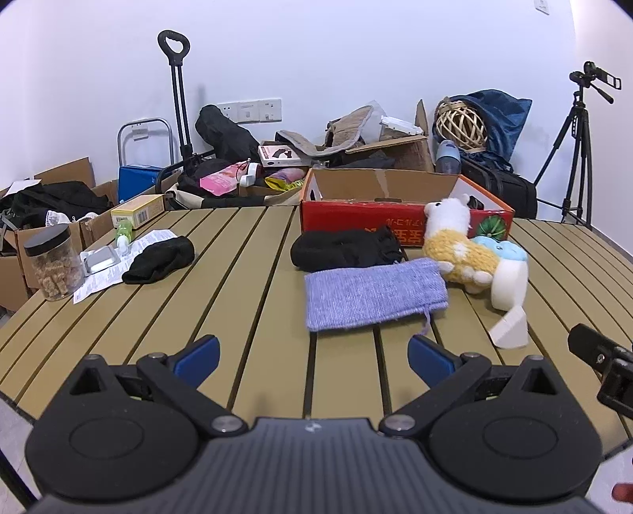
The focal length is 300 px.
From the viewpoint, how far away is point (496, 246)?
345 mm

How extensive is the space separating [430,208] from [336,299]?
0.631ft

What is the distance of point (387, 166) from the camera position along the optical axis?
618mm

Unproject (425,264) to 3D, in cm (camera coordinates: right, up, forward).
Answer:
(11.3, 0.0, 28.6)

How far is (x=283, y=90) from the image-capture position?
3.186 feet

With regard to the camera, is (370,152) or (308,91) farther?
(308,91)

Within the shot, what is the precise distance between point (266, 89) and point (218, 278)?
3.001 ft

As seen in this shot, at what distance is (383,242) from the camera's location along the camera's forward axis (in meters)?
0.380

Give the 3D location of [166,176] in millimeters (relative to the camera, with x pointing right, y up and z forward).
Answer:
(-436, 259, 767)

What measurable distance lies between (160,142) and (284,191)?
2.619 feet

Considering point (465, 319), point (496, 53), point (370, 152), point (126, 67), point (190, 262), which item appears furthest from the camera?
point (126, 67)

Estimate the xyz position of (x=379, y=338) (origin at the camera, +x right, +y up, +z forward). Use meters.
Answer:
(0.062, -0.071, 0.271)

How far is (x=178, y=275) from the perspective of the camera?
372 millimetres

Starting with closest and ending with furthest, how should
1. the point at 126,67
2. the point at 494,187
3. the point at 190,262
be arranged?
the point at 190,262
the point at 494,187
the point at 126,67

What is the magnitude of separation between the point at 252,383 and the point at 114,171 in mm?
1383

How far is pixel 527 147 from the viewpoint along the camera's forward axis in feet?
3.200

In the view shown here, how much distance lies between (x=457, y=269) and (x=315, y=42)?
1012 millimetres

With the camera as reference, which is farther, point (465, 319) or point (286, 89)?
point (286, 89)

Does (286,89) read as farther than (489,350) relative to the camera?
Yes

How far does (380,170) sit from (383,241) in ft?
0.862

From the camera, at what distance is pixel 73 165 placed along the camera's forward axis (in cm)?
102.8

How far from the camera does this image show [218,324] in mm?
288

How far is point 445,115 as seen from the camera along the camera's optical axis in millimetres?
869
